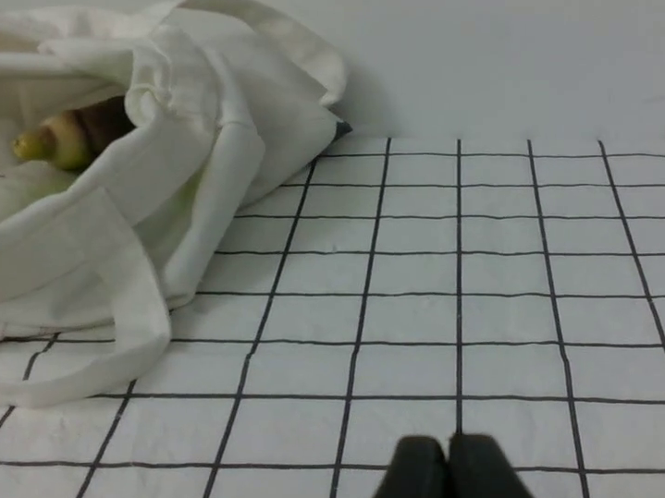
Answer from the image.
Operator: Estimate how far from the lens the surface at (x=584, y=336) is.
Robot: 37.0 centimeters, roughly.
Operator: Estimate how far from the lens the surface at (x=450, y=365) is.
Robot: 36.0 centimeters, roughly.
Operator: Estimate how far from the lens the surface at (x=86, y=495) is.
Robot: 30.9 centimeters, roughly.
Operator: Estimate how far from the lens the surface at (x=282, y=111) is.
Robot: 49.7 centimeters, roughly.
